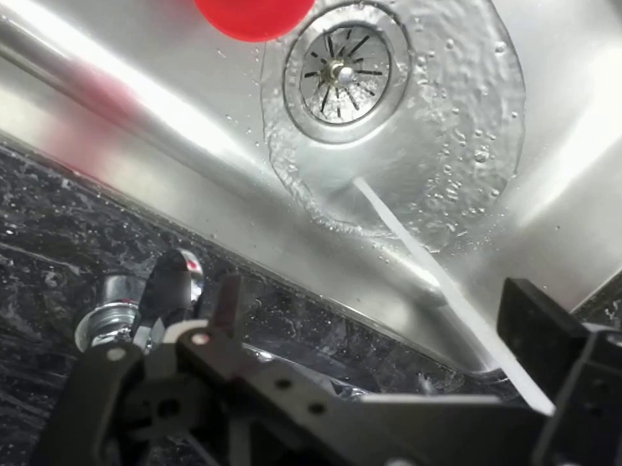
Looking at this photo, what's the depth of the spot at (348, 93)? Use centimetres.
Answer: 39.6 centimetres
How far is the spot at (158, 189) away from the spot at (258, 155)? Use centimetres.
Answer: 12.8 centimetres
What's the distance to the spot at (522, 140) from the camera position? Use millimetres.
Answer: 479 millimetres
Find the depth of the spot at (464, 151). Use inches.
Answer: 18.3 inches
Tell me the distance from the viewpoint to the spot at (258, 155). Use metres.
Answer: 0.396 metres
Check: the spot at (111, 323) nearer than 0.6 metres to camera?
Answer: Yes
